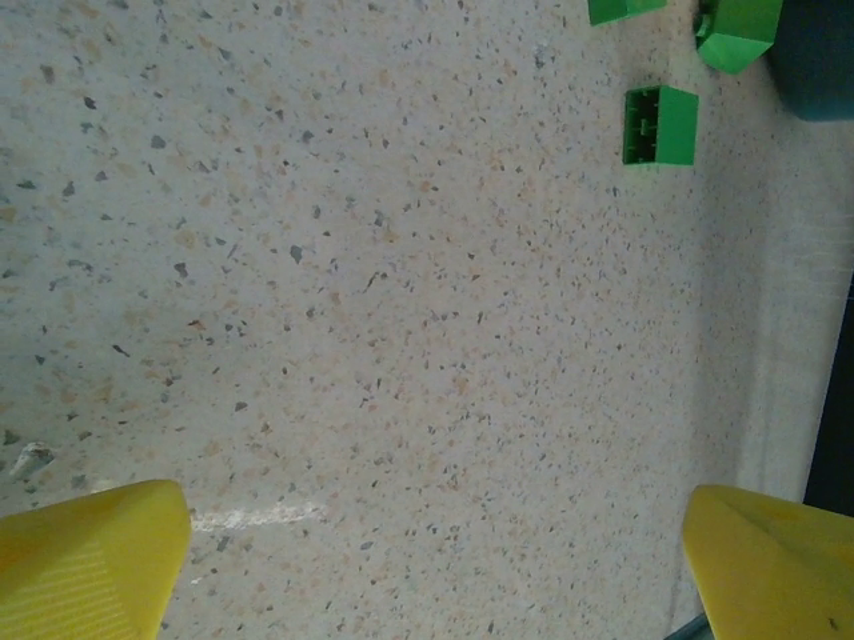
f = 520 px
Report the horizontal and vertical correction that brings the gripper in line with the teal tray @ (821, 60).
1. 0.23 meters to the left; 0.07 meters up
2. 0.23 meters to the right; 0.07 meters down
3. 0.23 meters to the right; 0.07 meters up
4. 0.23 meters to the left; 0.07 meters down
3

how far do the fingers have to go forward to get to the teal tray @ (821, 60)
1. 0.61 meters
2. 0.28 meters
2

